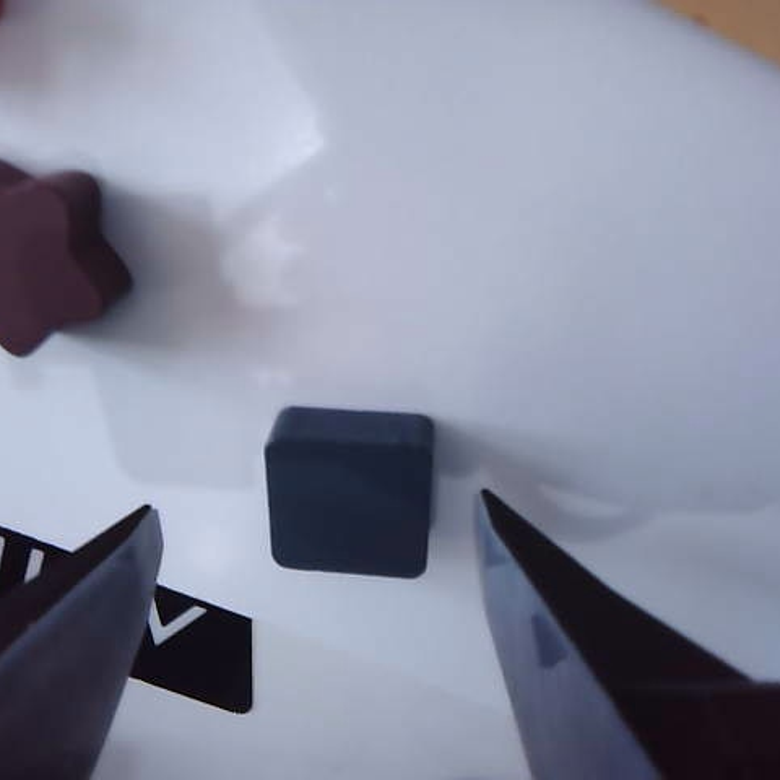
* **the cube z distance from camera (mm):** 134
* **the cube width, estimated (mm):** 31
